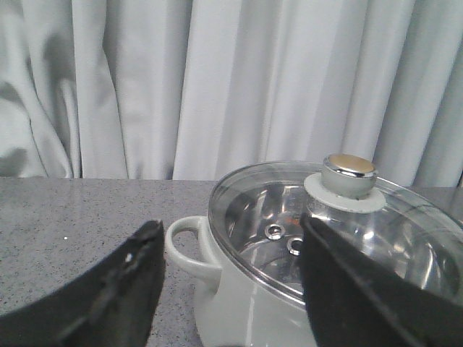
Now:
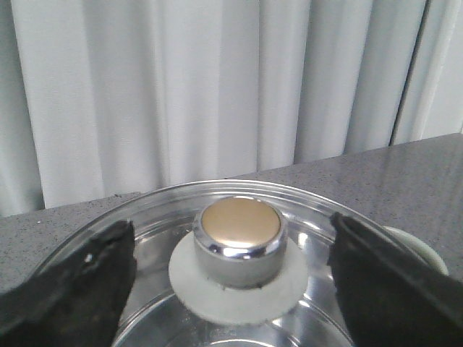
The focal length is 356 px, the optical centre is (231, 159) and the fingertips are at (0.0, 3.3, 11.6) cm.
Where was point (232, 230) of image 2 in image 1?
[347, 164]
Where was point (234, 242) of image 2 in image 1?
[348, 169]
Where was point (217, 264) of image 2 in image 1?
[338, 178]
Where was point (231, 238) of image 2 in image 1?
[346, 167]
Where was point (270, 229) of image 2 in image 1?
[368, 168]
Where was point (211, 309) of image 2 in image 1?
[331, 201]
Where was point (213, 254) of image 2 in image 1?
[337, 173]
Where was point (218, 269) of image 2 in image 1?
[337, 182]
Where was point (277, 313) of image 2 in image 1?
[367, 209]
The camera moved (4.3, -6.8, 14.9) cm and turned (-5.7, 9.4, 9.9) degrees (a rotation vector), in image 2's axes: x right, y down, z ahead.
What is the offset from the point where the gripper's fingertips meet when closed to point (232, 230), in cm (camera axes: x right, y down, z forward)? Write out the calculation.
In image 1: (347, 164)
Lens distortion: small
Without the rotation = (347, 164) rotated by (5.7, -9.4, -9.9) degrees = (282, 115)
Disparity in y = 115 - 230 = -115 px
Pixels from centre = 115 - 159 = -44 px
Depth = (focal length * move down - pixels from centre * move ahead) / disparity = (356 * (-6.8) - (-44) * 14.9) / (-115) = (-2420.8 - (-655.6)) / (-115) = -1765.2 / (-115) = 15.3 cm
Right of the camera = (x - centre x) * depth / focal length = (232 - 231) * 15.3 / 356 = 0.0 cm
Down from the camera = (y - centre y) * depth / focal length = (230 - 159) * 15.3 / 356 = 3.1 cm
From the fingertips = (right, down, depth) - fingertips = (0.0, 3.1, 15.3) - (0.0, 3.3, 11.6) = (0.0, -0.2, 3.7) cm
Between the fingers? no
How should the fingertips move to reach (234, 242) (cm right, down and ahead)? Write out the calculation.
In image 1: (348, 169)
Lens distortion: small
Without the rotation = (348, 169) rotated by (5.7, -9.4, -9.9) degrees = (284, 119)
Disparity in y = 119 - 242 = -123 px
Pixels from centre = 119 - 159 = -40 px
Depth = (focal length * move down - pixels from centre * move ahead) / disparity = (356 * (-6.8) - (-40) * 14.9) / (-123) = (-2420.8 - (-596)) / (-123) = -1824.8 / (-123) = 14.8 cm
Right of the camera = (x - centre x) * depth / focal length = (234 - 231) * 14.8 / 356 = 0.1 cm
Down from the camera = (y - centre y) * depth / focal length = (242 - 159) * 14.8 / 356 = 3.5 cm
From the fingertips = (right, down, depth) - fingertips = (0.1, 3.5, 14.8) - (0.0, 3.3, 11.6) = (0.1, 0.2, 3.2) cm
Between the fingers? no
